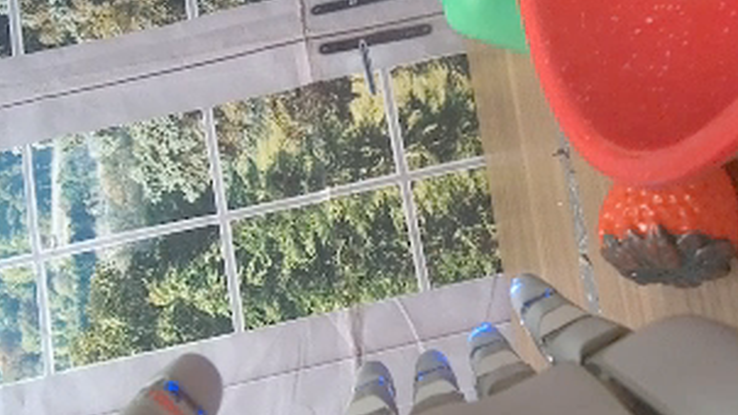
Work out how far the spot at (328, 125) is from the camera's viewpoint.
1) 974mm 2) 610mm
2

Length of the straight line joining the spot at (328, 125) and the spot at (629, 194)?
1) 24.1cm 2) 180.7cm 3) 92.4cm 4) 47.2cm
4

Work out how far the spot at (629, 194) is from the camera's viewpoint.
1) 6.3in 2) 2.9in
1

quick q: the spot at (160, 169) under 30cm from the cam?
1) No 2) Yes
1

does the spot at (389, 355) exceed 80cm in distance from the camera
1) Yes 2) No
2

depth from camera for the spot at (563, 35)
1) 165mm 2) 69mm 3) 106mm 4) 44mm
1

